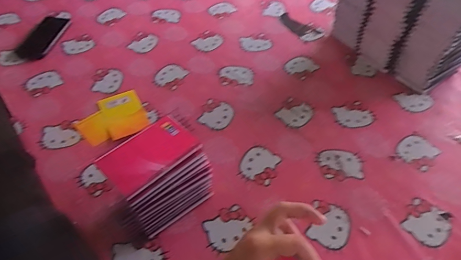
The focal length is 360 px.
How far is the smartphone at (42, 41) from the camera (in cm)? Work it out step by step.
Edges: (61, 17), (23, 59)
Physical size parallel to the image plane ≈ 14.9 cm
Size in the image = √((61 - 23)² + (59 - 17)²) = 57 px
Distance = focal length · physical size / size in the image = 360 · 14.9 / 57 = 94.1 cm
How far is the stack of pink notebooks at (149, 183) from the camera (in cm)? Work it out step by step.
Edges: (122, 194), (201, 143)
Physical size parallel to the image plane ≈ 15.0 cm
Size in the image = √((201 - 122)² + (194 - 143)²) = 94 px
Distance = focal length · physical size / size in the image = 360 · 15.0 / 94 = 57.4 cm
